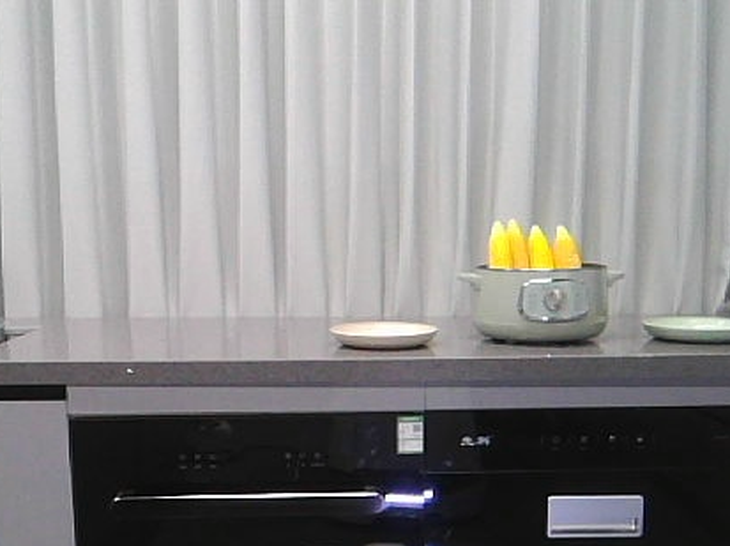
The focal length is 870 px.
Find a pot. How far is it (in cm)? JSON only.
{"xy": [557, 304], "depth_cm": 154.1}
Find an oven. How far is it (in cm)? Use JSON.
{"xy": [585, 539], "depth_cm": 145.7}
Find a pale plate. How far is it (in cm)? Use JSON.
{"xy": [393, 340], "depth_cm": 154.4}
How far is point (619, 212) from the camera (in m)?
2.046
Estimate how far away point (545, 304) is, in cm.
154.2
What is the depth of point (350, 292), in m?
2.054
